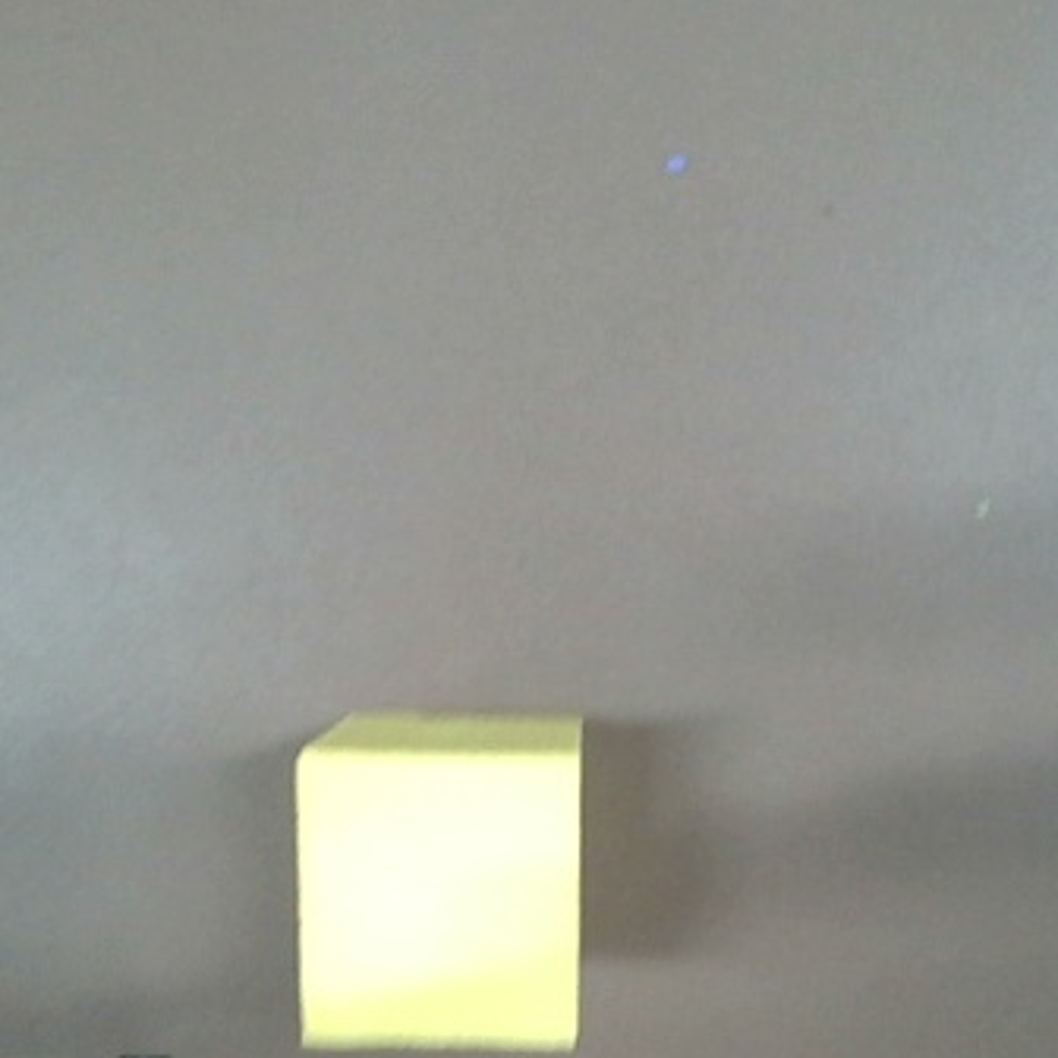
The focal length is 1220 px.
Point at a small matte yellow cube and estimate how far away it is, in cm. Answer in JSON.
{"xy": [439, 823], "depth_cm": 26.0}
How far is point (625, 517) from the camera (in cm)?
31.4
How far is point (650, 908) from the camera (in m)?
0.324
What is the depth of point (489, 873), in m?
0.261
